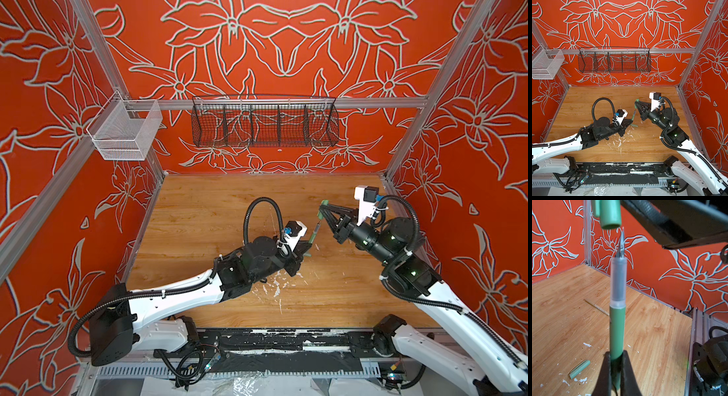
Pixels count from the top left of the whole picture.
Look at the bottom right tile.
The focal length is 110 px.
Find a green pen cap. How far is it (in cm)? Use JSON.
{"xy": [610, 215], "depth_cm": 6.1}
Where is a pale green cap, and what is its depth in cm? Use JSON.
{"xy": [580, 369], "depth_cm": 29.9}
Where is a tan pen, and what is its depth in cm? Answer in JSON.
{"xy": [597, 307], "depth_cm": 47.7}
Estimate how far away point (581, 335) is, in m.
0.38
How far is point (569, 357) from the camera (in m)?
0.32
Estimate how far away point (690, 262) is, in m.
0.49
